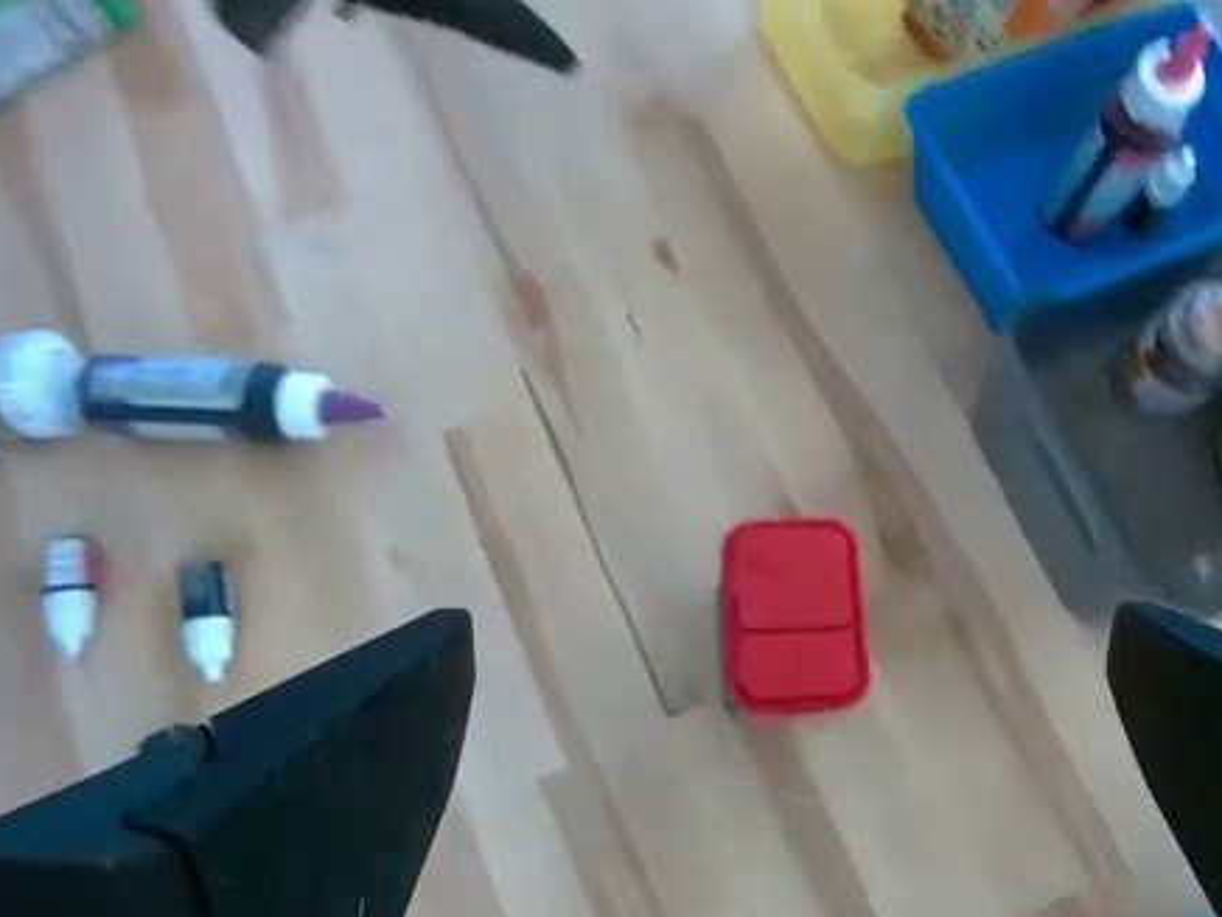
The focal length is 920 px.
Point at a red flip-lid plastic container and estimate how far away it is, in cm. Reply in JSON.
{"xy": [794, 590], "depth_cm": 30.9}
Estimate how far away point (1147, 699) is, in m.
0.101
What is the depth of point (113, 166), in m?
0.441
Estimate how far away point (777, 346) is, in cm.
42.4
